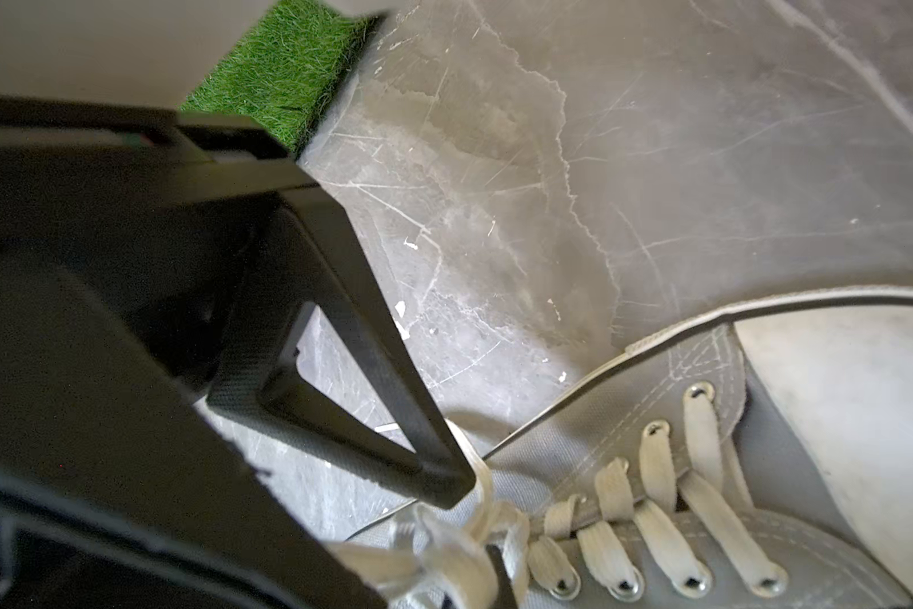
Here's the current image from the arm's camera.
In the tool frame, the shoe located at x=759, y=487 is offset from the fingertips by 7.5 centimetres to the right, 1.2 centimetres up and 1.3 centimetres forward.
